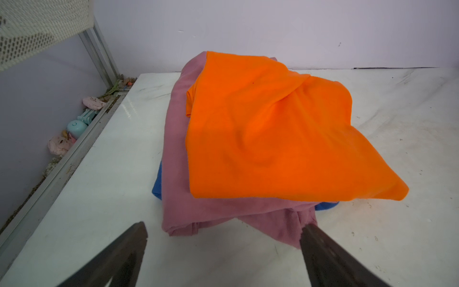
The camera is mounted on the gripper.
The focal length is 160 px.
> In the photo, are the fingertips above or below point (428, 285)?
above
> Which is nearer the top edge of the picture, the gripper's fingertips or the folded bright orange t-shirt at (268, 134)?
the folded bright orange t-shirt at (268, 134)
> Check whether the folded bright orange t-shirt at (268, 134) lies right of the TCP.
yes
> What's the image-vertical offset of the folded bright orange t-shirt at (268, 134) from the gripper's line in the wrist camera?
up 31 millimeters
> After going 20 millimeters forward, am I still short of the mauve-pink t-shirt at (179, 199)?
yes
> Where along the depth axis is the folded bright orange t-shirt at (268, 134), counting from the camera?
138 millimeters
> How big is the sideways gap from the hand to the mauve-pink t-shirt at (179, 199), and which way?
left 41 millimeters
